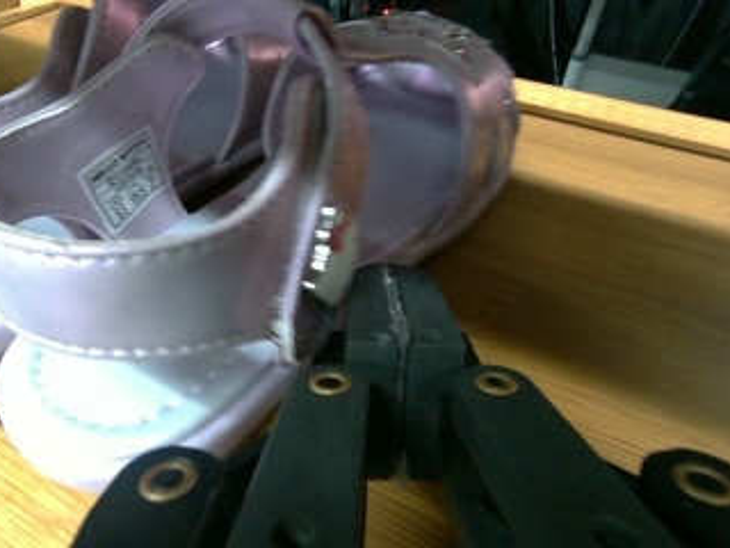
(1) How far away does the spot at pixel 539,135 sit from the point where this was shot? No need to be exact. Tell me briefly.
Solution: 190 mm or so.
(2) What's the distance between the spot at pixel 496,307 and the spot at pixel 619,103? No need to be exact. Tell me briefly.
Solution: Around 125 mm, point to point.
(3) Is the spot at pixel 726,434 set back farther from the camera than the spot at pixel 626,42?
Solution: No
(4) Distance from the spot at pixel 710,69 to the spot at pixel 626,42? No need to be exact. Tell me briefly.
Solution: About 723 mm apart.
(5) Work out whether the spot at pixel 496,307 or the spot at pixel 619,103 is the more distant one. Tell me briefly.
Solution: Probably the spot at pixel 619,103.
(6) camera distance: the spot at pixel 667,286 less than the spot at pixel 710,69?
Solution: Yes
